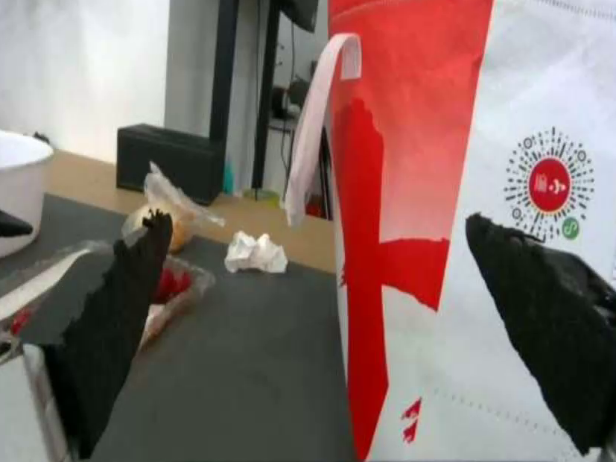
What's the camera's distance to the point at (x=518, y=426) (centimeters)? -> 21.8 centimeters
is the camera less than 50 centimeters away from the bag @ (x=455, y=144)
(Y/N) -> Y
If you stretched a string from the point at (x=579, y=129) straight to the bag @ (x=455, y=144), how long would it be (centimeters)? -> 6.2 centimeters
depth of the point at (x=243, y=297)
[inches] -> 19.0 inches
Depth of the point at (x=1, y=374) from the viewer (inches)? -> 2.5 inches
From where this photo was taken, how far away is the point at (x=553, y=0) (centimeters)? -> 19.3 centimeters
